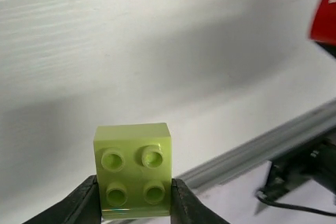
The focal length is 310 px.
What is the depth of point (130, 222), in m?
0.340
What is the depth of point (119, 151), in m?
0.128
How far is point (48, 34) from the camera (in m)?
0.191
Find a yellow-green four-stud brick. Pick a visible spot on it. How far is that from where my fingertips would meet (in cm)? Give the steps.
Where the fingertips would meet: pixel (136, 184), depth ~ 14.9 cm
Yellow-green four-stud brick: pixel (133, 170), depth ~ 13.3 cm
Forward = object depth - fingertip depth = 13.3 - 14.9 = -1.6 cm
Right of the fingertips ~ -0.1 cm
Down from the fingertips ~ -0.8 cm
Straight-line distance = sqrt(forward**2 + right**2 + down**2) = sqrt((-1.6)**2 + (-0.1)**2 + (-0.8)**2) = 1.8 cm
